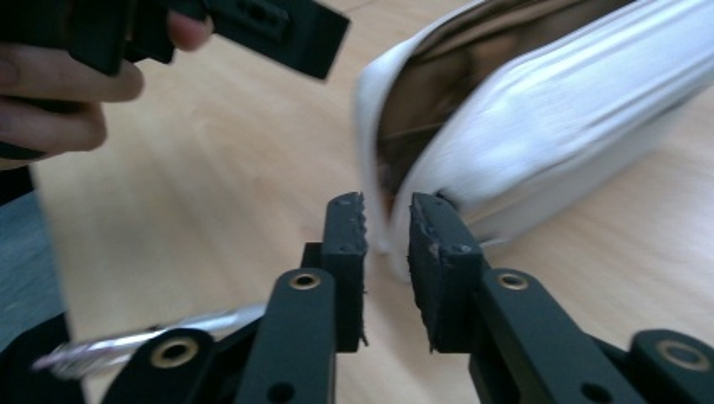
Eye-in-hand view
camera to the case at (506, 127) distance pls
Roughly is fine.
around 11 cm

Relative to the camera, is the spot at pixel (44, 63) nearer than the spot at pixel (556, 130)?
no

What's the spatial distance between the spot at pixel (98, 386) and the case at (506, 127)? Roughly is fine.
around 21 cm

